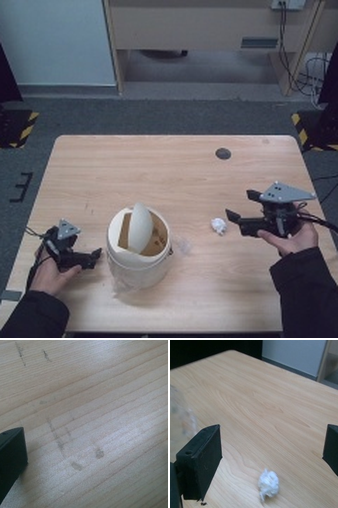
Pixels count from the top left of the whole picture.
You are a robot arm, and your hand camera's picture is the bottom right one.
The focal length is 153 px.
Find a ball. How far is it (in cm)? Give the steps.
Location: (268, 483)
Endpoints: (268, 470), (268, 497)
Apparent size = 497 - 470 = 27 px
Physical size ~ 3.7 cm
Distance = focal length * physical size / apparent size = 153 * 3.7 / 27 = 21.0 cm
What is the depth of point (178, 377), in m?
0.488
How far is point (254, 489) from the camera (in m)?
0.237
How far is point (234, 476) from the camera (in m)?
0.253
